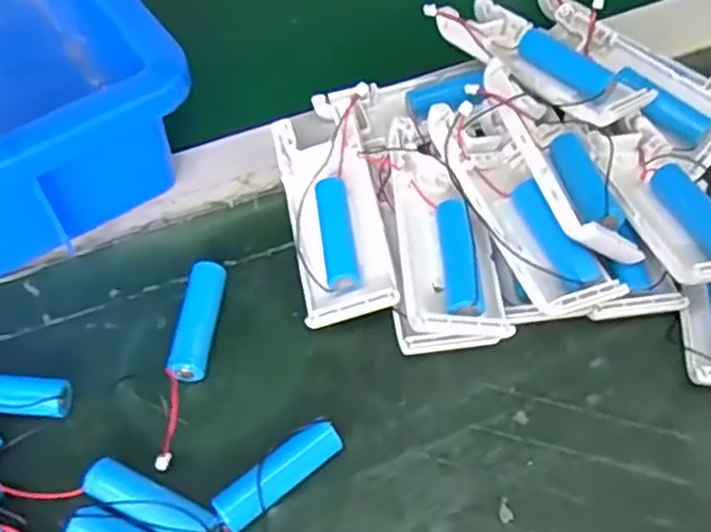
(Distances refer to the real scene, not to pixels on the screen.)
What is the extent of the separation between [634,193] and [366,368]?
139 mm

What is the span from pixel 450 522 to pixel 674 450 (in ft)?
0.29

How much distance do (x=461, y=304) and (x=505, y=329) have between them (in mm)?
19

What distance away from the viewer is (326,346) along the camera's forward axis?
1.003ft

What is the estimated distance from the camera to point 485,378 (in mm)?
296

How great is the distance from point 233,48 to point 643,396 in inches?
30.57

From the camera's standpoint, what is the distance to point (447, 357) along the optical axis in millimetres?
300

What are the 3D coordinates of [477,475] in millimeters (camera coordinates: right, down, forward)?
(45, 77, 273)

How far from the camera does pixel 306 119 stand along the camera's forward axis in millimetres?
376

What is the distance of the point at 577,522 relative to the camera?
0.26m

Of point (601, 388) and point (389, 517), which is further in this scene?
point (601, 388)

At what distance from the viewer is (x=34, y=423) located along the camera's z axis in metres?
0.29

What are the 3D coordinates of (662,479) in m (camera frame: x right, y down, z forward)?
(0.112, 0.078, 0.272)

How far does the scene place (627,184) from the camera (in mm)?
327

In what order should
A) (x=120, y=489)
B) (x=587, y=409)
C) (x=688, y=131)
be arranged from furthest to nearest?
1. (x=688, y=131)
2. (x=587, y=409)
3. (x=120, y=489)

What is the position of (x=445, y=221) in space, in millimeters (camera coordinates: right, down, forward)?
(37, -18, 303)

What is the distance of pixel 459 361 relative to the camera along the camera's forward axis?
0.30 metres

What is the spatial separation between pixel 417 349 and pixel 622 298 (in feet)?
0.28

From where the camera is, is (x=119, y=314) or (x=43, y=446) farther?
(x=119, y=314)

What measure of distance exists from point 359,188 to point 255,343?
0.08 meters

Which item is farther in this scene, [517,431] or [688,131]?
[688,131]

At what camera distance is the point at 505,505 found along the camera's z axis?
10.49 inches

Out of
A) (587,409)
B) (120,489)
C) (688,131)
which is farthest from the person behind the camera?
(688,131)
